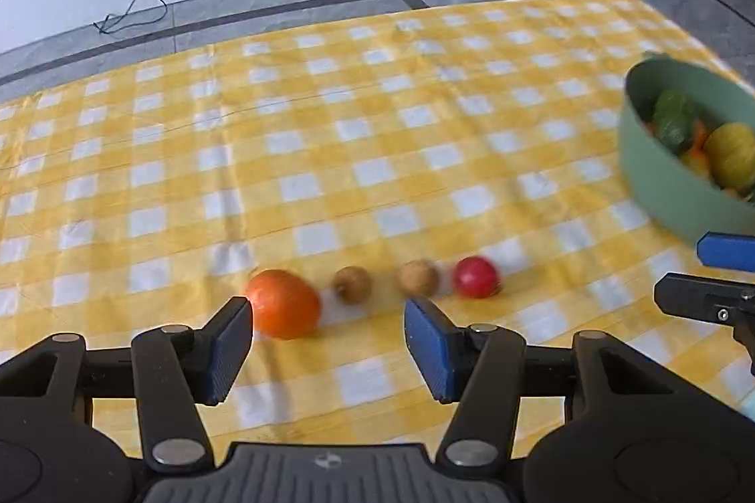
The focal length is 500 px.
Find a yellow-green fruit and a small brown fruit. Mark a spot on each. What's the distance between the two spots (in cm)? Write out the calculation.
Yellow-green fruit: at (734, 148), depth ≈ 33.6 cm
Small brown fruit: at (418, 277), depth ≈ 31.3 cm
Gap in the image plane ≈ 32.0 cm
Depth gap = 33.6 - 31.3 = 2.3 cm
Distance = √(gap in the image plane² + depth gap²) = √(32.0² + 2.3²) = 32.1 cm
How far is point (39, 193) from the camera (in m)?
0.412
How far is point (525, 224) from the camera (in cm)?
36.4
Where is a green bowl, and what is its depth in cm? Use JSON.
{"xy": [664, 186], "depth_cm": 31.3}
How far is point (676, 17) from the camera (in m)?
1.547
